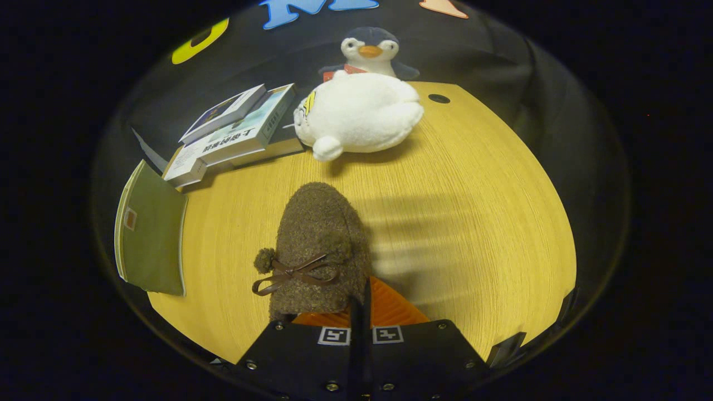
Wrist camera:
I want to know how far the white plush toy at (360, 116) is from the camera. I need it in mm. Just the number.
191
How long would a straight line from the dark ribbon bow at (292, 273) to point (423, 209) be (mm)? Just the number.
178
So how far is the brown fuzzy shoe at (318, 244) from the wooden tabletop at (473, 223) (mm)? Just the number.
196
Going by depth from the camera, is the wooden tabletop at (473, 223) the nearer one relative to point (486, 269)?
no
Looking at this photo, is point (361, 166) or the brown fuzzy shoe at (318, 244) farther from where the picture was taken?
point (361, 166)
